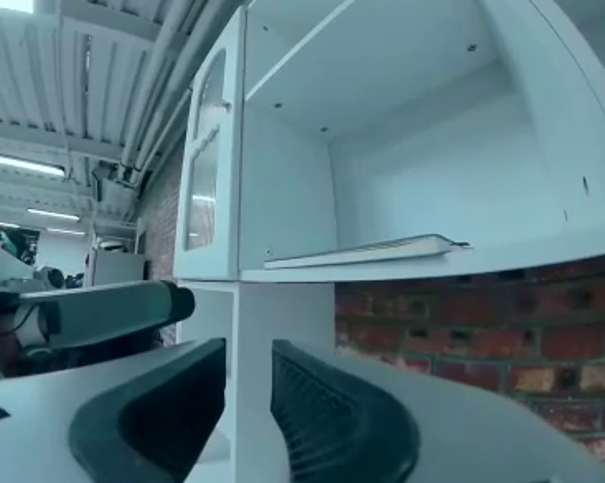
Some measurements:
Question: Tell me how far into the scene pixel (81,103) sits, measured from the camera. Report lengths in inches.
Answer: 64.5 in

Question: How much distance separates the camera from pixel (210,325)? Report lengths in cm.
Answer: 57.6 cm

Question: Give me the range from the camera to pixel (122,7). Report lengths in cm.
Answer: 93.2 cm

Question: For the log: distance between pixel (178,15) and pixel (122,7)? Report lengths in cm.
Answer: 63.4 cm

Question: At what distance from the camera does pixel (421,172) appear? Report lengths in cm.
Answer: 42.0 cm

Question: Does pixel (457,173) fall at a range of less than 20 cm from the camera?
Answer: No

